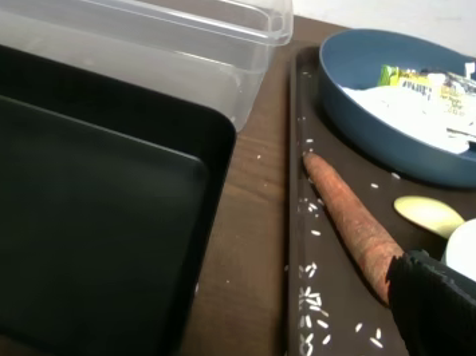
What is the remaining forward travel for the fingers to reach the blue bowl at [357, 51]? A rough figure will do. Say it as you would aloud.
Thirty-six centimetres.
quick check: the carrot left or right of the tool tip
Right.
How far apart sideways are the gripper tips and the blue bowl, and in what direction? A rough figure will do. Say it as you would aloud.
Right: seventeen centimetres.
Forward gap along the gripper's axis between gripper tips and the carrot? A rough figure will do. Say it as you would aloud.
Thirteen centimetres.
